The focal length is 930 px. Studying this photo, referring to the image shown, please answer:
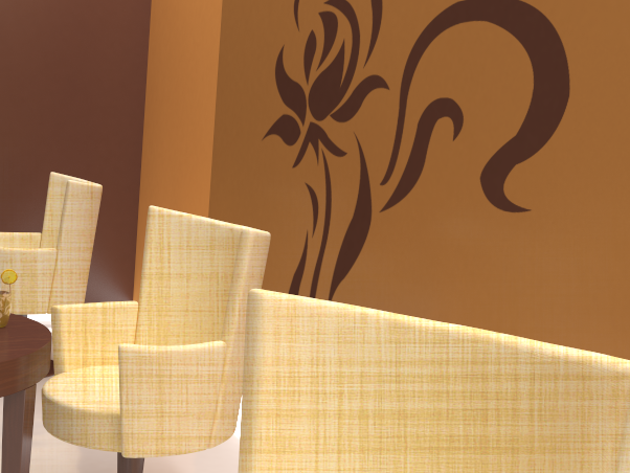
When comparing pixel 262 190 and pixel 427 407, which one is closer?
pixel 427 407

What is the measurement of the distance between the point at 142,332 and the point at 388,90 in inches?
47.4

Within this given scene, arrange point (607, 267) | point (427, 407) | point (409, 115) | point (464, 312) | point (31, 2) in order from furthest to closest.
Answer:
point (31, 2), point (409, 115), point (464, 312), point (607, 267), point (427, 407)

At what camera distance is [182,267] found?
3272 mm

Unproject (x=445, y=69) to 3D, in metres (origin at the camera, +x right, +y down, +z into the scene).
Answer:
(0.40, -0.51, 2.82)

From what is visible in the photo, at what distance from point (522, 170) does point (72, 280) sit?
9.23 feet

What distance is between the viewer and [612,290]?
2.17 meters

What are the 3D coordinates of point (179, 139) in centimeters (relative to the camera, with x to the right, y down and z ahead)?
(-80, -57, 541)

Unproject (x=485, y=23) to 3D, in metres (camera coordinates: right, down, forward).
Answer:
(0.48, -0.61, 2.64)

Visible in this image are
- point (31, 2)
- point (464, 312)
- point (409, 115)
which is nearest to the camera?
point (464, 312)

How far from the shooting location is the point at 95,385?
2962 mm

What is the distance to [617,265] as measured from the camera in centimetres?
216

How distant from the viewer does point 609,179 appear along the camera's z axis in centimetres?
218

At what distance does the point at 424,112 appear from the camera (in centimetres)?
293

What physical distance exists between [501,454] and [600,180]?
890mm

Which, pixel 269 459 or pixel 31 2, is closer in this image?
pixel 269 459

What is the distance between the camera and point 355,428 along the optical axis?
1678 mm

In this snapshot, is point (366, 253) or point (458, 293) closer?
point (458, 293)

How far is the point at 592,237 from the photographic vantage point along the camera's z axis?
7.33ft

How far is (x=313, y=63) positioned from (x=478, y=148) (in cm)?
123

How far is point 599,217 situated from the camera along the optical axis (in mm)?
2214

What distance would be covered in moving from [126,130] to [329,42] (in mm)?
2896

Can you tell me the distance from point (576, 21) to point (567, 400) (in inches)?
45.9
